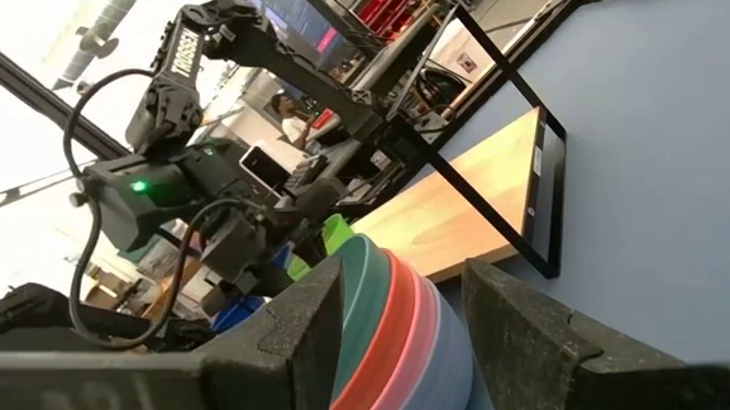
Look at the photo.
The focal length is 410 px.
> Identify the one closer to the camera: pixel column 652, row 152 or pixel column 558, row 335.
pixel column 558, row 335
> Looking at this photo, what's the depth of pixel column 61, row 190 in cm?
approx. 350.7 cm
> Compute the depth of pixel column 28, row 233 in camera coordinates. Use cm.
approx. 337.3 cm
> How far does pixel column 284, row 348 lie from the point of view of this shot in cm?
approx. 6.2 cm
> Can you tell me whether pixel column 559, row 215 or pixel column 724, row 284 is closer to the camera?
pixel column 724, row 284
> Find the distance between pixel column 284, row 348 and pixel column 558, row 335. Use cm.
approx. 4.4 cm
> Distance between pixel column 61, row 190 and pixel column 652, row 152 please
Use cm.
approx. 427.3 cm
